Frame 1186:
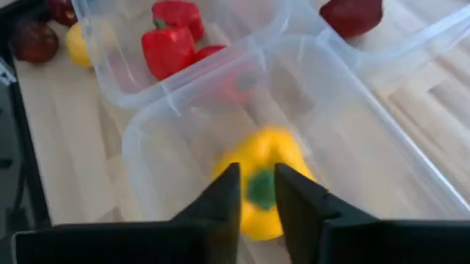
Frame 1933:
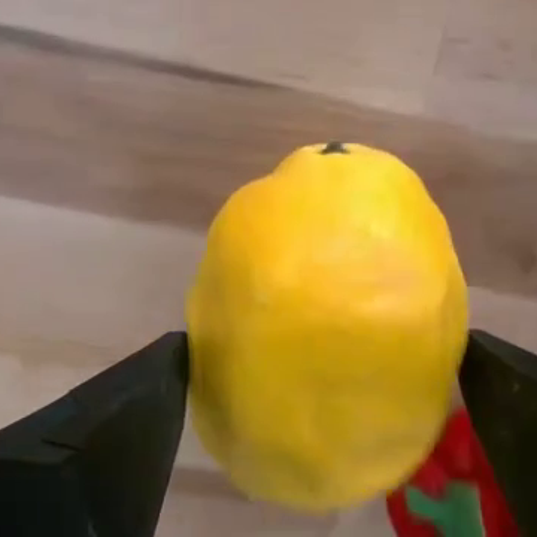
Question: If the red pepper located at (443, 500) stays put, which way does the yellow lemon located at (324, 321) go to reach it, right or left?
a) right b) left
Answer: a)

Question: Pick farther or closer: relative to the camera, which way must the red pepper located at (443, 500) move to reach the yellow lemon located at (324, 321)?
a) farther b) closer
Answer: b)

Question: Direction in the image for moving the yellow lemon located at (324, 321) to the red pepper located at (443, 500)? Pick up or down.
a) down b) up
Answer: a)

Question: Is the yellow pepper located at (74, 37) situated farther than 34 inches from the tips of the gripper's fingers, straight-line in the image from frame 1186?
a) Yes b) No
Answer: b)

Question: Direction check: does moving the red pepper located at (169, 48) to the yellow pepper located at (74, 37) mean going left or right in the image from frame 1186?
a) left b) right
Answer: a)

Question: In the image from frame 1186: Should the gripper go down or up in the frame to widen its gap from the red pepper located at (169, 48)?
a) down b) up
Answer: a)

